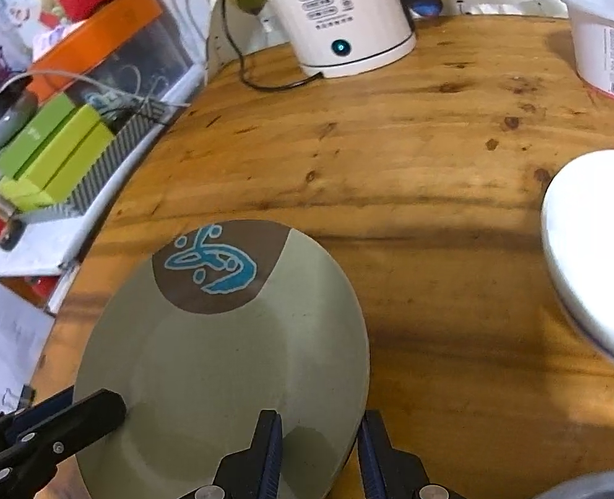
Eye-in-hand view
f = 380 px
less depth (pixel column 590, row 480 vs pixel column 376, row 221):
pixel column 590, row 480
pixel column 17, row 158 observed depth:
43.3cm
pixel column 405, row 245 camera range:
22.4cm
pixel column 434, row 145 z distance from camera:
27.1cm
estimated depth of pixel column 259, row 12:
57.1cm
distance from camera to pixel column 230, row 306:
16.0cm
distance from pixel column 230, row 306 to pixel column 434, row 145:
19.9cm
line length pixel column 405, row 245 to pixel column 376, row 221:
2.9cm
